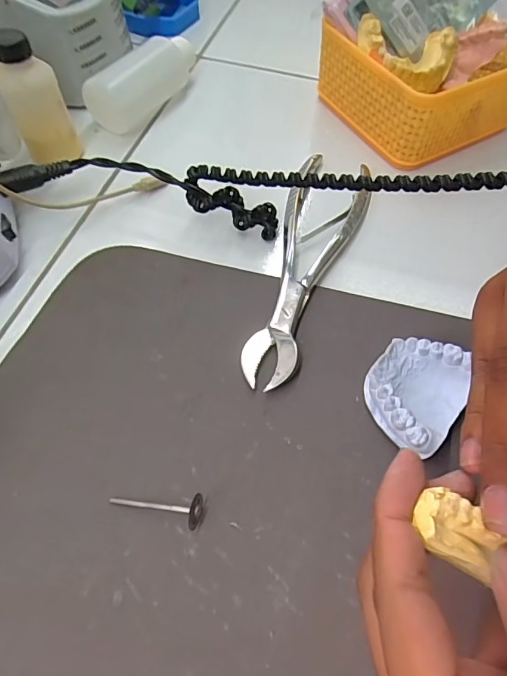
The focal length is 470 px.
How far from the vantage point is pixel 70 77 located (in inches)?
14.51

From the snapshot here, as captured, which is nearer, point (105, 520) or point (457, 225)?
point (105, 520)

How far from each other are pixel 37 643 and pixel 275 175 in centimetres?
25.1

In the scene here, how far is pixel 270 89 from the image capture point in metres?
0.437

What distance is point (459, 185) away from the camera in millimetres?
232

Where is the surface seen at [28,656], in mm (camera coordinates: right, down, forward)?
(-88, 126, 203)

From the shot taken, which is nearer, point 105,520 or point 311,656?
point 311,656

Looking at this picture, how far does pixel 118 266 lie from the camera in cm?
30.9

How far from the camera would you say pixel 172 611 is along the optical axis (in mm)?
210

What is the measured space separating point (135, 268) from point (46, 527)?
154 mm

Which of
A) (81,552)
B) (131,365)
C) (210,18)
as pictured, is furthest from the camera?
(210,18)

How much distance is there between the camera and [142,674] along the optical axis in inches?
7.77

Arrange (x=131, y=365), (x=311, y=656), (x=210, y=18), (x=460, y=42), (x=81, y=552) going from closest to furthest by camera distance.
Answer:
1. (x=311, y=656)
2. (x=81, y=552)
3. (x=131, y=365)
4. (x=460, y=42)
5. (x=210, y=18)

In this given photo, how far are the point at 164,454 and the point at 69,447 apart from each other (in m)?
0.047

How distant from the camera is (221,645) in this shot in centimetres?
20.2

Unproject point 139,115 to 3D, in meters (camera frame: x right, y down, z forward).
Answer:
(-0.088, -0.176, 0.372)

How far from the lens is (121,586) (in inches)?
8.45

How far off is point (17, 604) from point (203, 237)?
221 millimetres

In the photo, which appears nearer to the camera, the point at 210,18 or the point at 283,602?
the point at 283,602

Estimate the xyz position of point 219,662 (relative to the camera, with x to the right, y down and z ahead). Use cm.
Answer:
(-1.3, 13.0, 19.8)

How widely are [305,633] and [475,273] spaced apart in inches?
8.86

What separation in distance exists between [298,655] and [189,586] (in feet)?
0.176

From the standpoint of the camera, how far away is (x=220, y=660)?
19.9 cm
